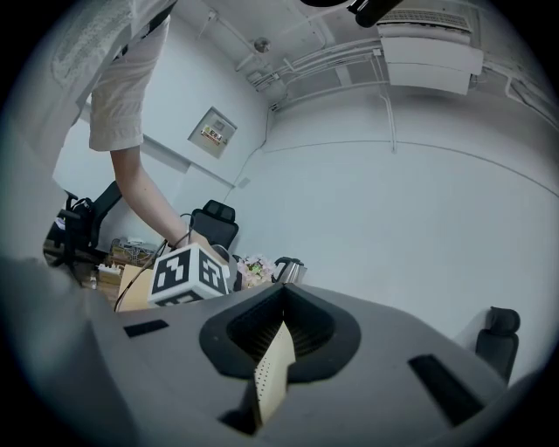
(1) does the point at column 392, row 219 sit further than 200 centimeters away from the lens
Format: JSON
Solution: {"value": false}
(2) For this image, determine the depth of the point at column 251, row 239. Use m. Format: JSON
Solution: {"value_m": 1.358}
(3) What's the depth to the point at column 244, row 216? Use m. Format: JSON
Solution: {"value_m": 1.541}
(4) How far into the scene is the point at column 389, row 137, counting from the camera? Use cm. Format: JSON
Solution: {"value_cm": 80.4}
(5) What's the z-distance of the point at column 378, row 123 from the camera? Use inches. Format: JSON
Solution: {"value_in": 34.7}
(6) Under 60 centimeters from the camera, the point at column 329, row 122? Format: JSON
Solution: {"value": false}
